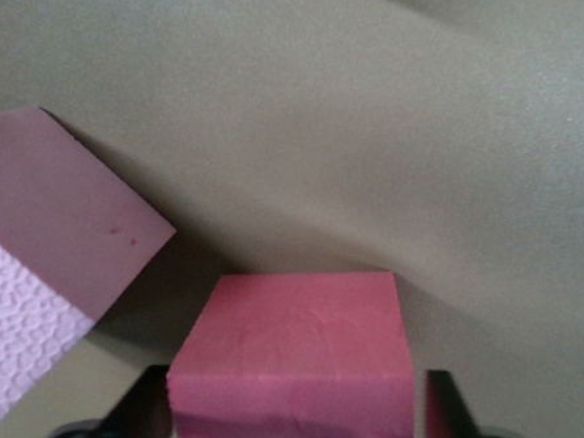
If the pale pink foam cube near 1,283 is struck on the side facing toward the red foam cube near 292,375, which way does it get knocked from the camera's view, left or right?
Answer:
left
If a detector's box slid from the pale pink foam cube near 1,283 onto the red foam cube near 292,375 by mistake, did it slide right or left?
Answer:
right
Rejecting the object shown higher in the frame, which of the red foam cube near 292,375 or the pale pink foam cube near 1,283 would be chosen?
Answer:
the red foam cube
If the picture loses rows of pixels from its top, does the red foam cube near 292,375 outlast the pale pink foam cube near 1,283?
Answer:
yes
